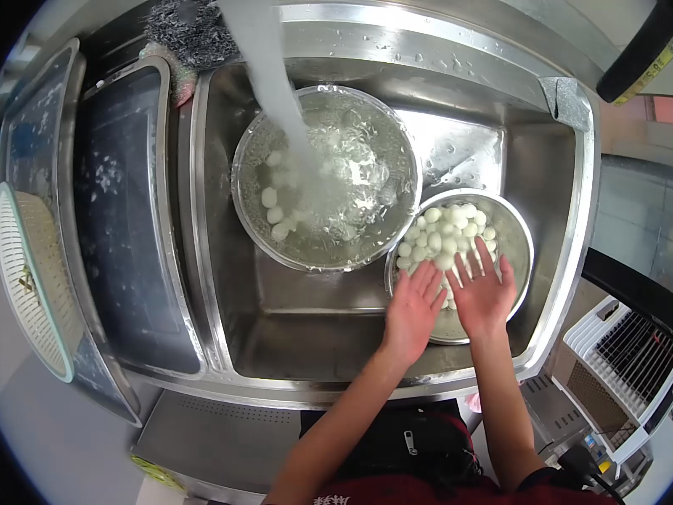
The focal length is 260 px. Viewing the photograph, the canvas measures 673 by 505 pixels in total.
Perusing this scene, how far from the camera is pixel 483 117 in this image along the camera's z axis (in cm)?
39.2

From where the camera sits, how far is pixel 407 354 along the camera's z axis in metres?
0.281

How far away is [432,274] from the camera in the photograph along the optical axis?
1.159ft

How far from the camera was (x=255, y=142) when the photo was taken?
335 mm

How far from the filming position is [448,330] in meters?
0.440

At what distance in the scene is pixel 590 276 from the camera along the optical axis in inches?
11.87

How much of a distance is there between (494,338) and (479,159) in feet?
1.132

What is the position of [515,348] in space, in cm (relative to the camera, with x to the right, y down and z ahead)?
(33.0, 18.0, 37.0)

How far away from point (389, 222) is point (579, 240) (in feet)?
1.081

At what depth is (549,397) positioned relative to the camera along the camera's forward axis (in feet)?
3.510

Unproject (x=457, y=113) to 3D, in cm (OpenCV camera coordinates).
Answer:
(22.1, -25.9, 38.8)

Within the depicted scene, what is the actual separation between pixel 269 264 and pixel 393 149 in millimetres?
286

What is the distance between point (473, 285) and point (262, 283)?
379 millimetres

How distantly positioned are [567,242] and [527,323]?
0.564ft

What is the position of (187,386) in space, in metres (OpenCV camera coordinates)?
(-0.255, 0.224, 0.341)

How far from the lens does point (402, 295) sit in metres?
0.296

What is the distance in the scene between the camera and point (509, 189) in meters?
0.416
